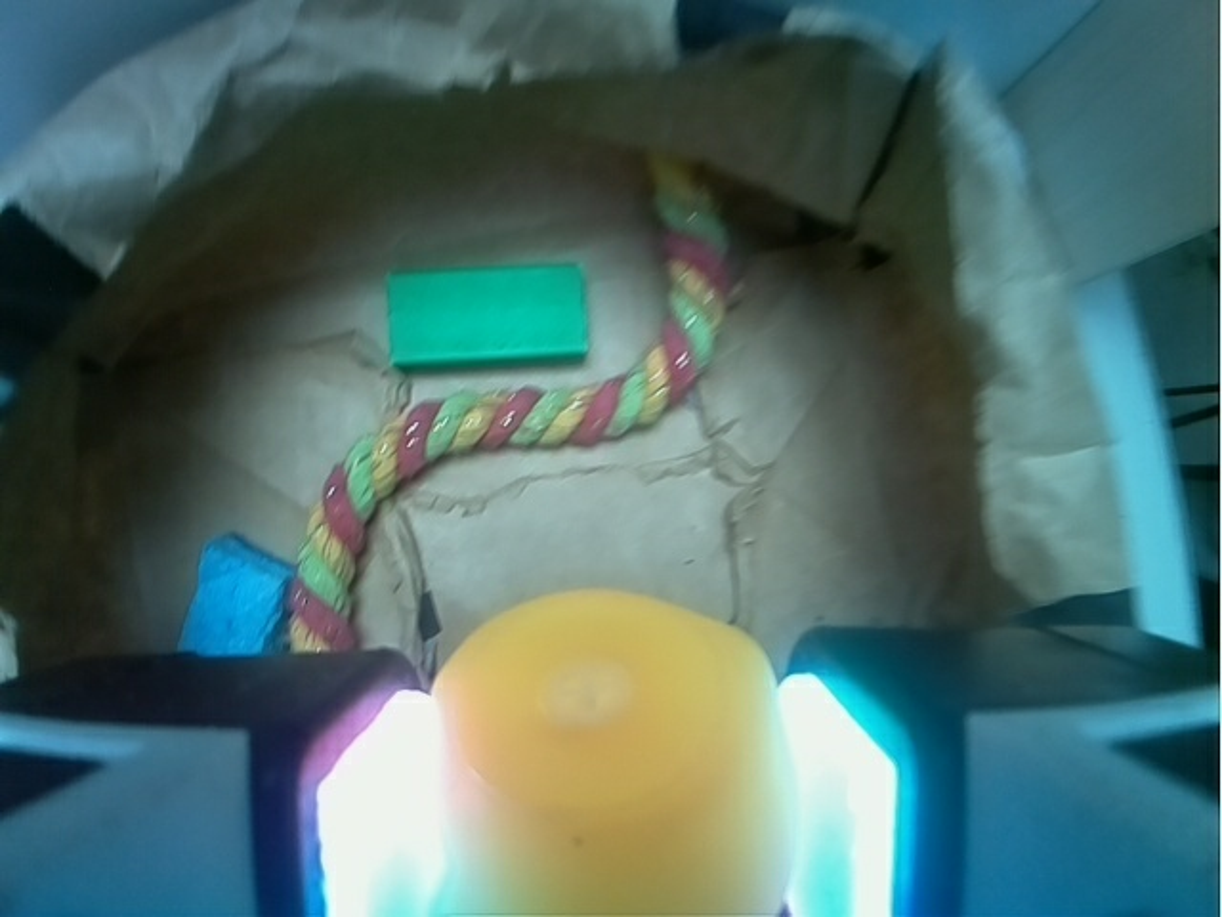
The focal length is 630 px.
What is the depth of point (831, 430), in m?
0.214
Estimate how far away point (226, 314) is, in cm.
20.4
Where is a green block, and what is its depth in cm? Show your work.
Pixel: (468, 316)
Edge pixels: (390, 321), (585, 310)
Size in the image = √((585 − 390)² + (321 − 310)²) = 195 px
True size ≈ 6.1 cm
Distance from the camera = focal length × true size ÷ size in the image = 630 × 6.1 ÷ 195 = 19.7 cm
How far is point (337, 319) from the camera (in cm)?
20.6
